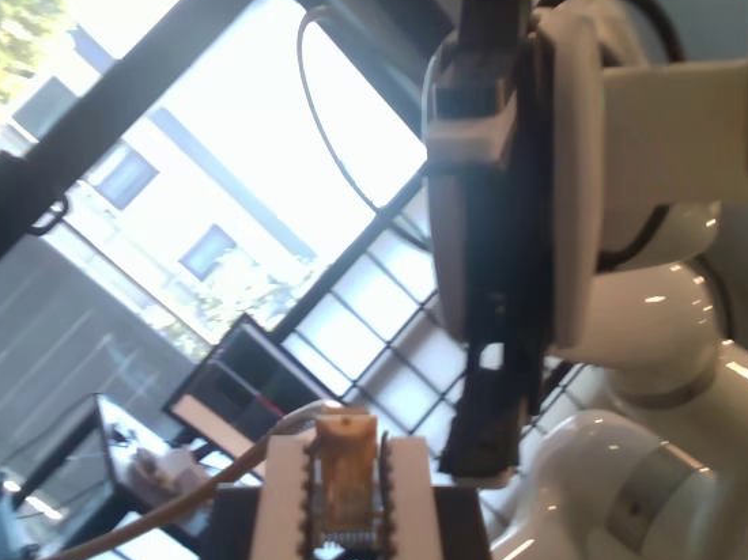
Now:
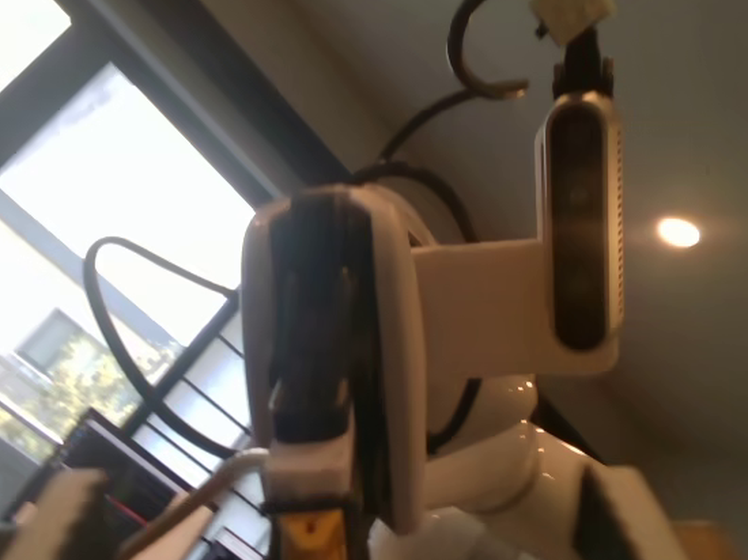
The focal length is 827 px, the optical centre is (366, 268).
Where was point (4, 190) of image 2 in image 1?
[168, 110]
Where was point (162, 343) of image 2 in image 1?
[309, 260]
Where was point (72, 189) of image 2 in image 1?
[231, 107]
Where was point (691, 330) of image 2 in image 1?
out of view
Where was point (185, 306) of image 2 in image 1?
[333, 225]
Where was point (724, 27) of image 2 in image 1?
out of view
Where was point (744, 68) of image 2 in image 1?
out of view
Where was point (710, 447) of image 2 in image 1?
out of view
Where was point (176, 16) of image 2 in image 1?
out of view
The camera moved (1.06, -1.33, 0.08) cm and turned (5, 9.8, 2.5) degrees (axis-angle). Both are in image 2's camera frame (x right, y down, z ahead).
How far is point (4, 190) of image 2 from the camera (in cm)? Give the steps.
Match in image 1: (168, 110)
Lens distortion: small
Without the rotation = (168, 110) rotated by (-5, -9.8, -2.5) degrees = (8, 189)
Disparity in x = 8 - 4 = 4 px, too small to triangulate
Estimated depth ≈ 287.9 cm
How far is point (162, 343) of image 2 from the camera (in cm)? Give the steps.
Match in image 1: (309, 260)
Lens distortion: small
Without the rotation = (309, 260) rotated by (-5, -9.8, -2.5) degrees = (165, 339)
Disparity in y = 339 - 343 = -4 px, too small to triangulate
Estimated depth ≈ 314.0 cm
